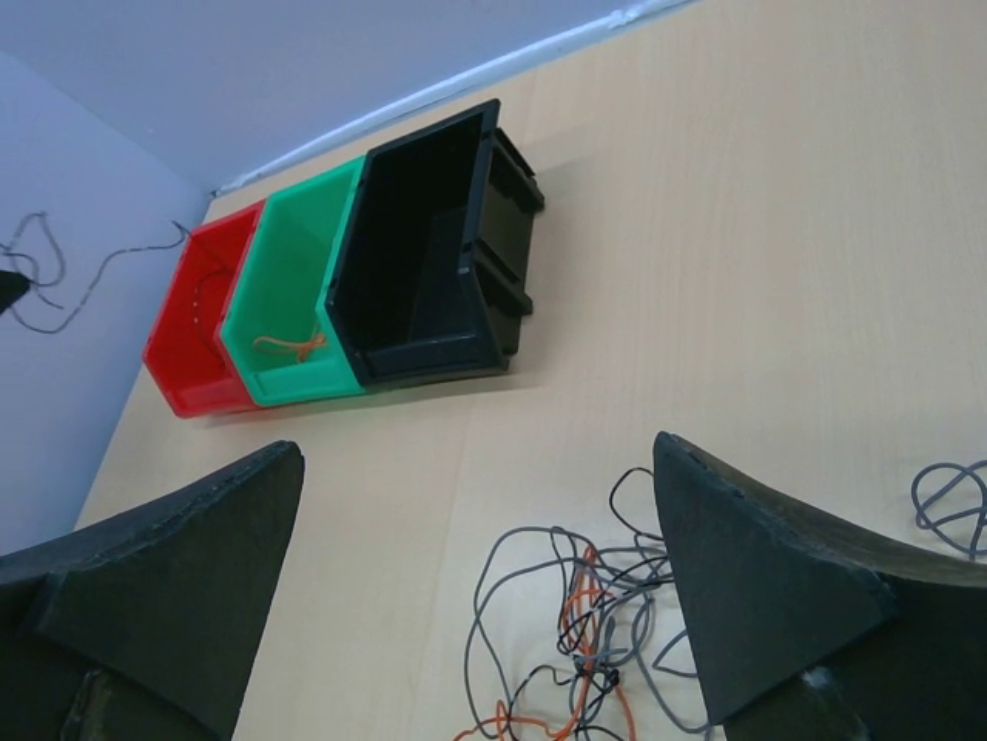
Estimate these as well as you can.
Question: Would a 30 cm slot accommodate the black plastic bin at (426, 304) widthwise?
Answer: Yep.

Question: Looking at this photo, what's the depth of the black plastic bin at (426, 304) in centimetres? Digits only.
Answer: 47.3

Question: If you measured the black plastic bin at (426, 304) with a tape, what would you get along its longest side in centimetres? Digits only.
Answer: 18.3

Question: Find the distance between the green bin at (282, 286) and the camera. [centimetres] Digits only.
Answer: 52.3

